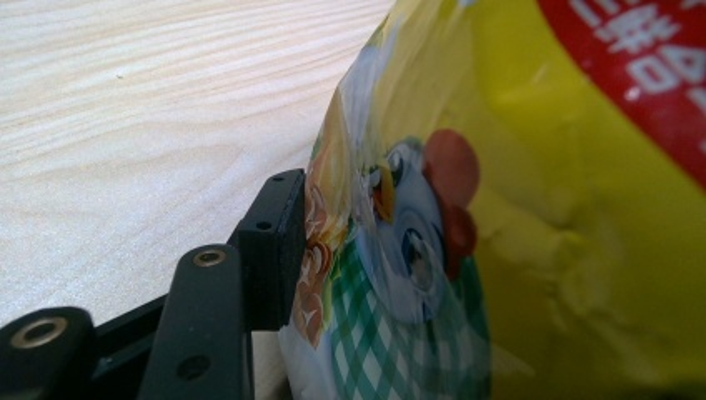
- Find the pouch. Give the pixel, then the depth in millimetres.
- (x=540, y=232), 42 mm
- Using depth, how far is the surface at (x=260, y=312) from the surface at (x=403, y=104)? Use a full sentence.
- The vector from the surface at (x=260, y=312) to the surface at (x=403, y=104) has a length of 54 mm.
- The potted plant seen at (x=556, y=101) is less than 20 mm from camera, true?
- I don't see a potted plant.
